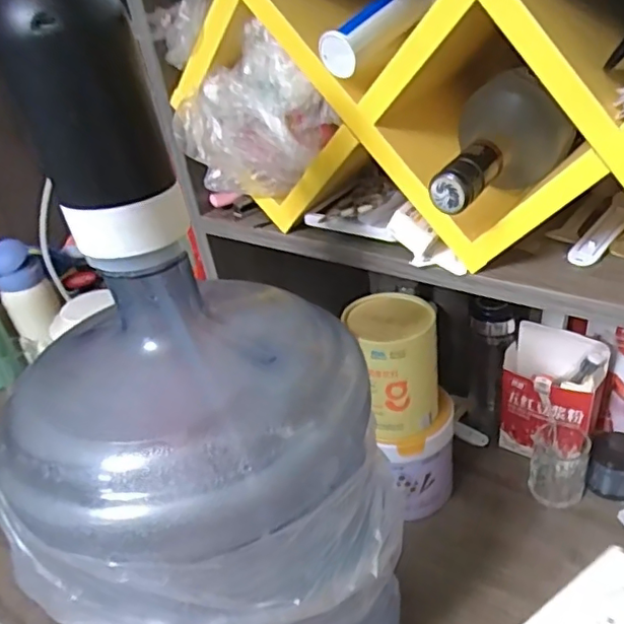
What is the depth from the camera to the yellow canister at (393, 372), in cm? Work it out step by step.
Edge pixels: (381, 292), (423, 430)
Physical size across the line of sight: about 15.9 cm
Size in pixels = sqrt((423 - 381)^2 + (430 - 292)^2) = 144 px
Focal length: about 590 px
Distance = focal length * physical size / size in pixels = 590 * 15.9 / 144 = 65.1 cm
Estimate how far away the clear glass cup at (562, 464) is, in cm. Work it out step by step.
Edge pixels: (557, 421), (557, 508)
Physical size across the line of sight: about 11.1 cm
Size in pixels = 508 - 421 = 87 px
Distance = focal length * physical size / size in pixels = 590 * 11.1 / 87 = 75.3 cm
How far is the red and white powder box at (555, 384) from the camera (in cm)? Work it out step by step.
Edge pixels: (527, 320), (527, 456)
Physical size across the line of sight: about 17.6 cm
Size in pixels = 456 - 320 = 136 px
Distance = focal length * physical size / size in pixels = 590 * 17.6 / 136 = 76.4 cm
